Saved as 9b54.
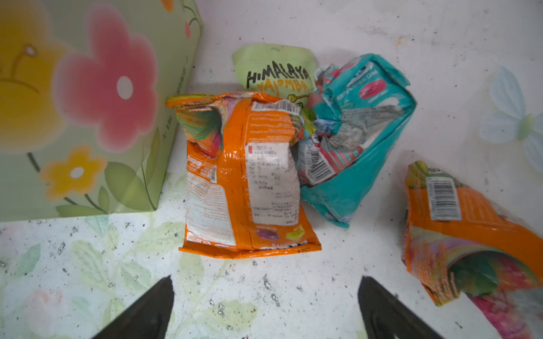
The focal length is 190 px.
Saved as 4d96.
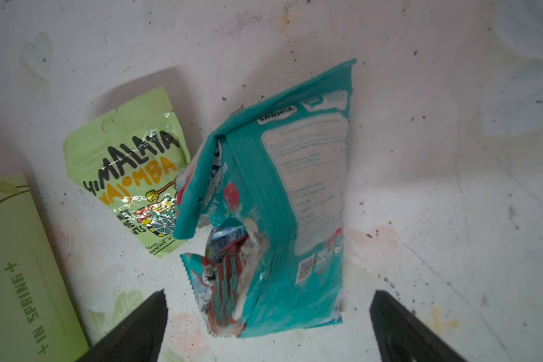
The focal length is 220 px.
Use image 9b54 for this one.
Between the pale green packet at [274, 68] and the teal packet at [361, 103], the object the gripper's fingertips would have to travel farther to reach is the pale green packet.
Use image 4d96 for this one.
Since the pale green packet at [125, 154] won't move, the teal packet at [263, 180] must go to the left in the image to meet it.
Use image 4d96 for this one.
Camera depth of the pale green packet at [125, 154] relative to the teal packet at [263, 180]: farther.
